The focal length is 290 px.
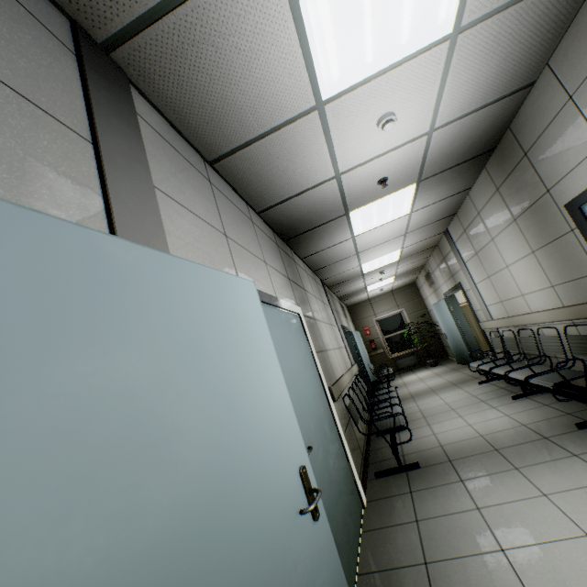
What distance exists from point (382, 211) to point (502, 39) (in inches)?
92.7

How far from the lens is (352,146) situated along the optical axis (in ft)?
9.17

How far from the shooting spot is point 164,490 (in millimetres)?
724

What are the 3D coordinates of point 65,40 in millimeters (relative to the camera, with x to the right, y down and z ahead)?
(-986, -1093, 1270)

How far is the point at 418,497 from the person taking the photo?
9.28ft

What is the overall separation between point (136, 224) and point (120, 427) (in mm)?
823

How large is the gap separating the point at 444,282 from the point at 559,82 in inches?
241

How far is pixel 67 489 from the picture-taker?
55cm

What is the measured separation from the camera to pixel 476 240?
5281mm

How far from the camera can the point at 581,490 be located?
221 cm

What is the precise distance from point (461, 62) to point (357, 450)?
4102mm

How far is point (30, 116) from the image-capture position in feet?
3.13

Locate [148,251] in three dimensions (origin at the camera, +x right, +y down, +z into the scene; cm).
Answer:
(-49, -14, 100)

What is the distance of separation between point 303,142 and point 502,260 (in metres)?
3.96

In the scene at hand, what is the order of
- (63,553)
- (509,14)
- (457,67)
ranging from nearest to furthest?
(63,553), (509,14), (457,67)

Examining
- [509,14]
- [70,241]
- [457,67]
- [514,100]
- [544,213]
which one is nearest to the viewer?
[70,241]

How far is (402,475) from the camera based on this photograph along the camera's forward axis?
3373 mm

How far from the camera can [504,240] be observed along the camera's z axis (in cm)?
437

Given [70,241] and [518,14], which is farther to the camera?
[518,14]

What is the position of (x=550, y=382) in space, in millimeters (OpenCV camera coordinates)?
(2916, 1013, 3326)

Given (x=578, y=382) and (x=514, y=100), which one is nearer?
(x=514, y=100)

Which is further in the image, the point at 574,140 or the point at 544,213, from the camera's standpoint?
the point at 544,213

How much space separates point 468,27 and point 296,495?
3.04 m
